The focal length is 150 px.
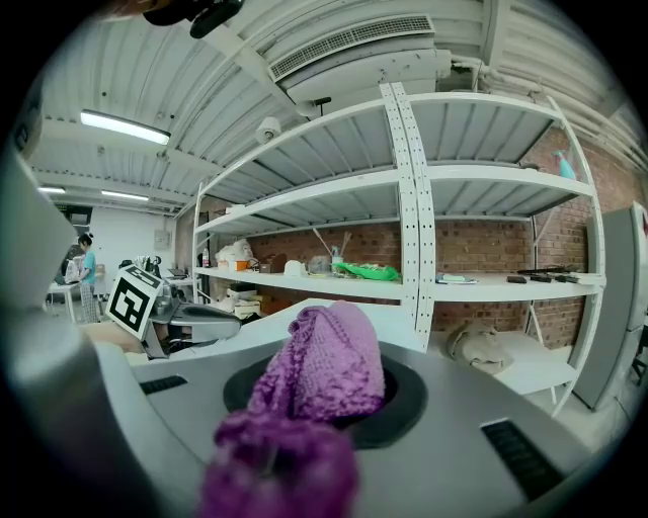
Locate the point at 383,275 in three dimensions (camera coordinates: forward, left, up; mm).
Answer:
(604, -230, -64)

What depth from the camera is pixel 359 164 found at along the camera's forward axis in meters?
1.077

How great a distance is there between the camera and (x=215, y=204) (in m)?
2.385

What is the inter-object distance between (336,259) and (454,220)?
0.913m

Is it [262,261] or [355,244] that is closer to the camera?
[262,261]

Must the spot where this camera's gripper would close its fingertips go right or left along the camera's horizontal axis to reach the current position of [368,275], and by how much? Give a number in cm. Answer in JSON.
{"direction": "right", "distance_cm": 17.9}

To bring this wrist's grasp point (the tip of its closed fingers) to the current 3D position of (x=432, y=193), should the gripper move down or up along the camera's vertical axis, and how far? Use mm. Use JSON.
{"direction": "up", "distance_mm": 376}

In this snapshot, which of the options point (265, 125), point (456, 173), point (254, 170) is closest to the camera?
point (456, 173)

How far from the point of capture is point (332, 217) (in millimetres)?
1154

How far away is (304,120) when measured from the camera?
1.331 m

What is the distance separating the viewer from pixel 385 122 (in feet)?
2.078

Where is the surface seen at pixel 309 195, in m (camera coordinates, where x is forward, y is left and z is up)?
(0.656, 0.081, 0.291)

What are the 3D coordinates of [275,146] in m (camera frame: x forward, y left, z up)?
(0.801, 0.322, 0.717)

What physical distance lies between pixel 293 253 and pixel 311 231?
30.4cm

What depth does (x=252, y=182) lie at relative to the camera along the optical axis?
1.282m

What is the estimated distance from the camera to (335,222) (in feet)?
4.049

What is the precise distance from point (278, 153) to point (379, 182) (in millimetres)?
805

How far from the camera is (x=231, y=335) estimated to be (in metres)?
0.199

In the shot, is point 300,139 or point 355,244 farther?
point 355,244

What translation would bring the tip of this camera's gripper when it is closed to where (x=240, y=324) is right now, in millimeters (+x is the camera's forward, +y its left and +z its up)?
(110, 133, -51)

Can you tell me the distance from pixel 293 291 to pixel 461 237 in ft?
5.093

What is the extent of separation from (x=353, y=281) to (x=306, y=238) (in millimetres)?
977

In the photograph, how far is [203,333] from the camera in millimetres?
165

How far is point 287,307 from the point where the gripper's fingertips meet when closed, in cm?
151.1

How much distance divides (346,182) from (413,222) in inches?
11.88

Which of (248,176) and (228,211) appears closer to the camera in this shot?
(228,211)

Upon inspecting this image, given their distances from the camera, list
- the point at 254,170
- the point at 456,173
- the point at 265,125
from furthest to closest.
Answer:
the point at 254,170, the point at 265,125, the point at 456,173
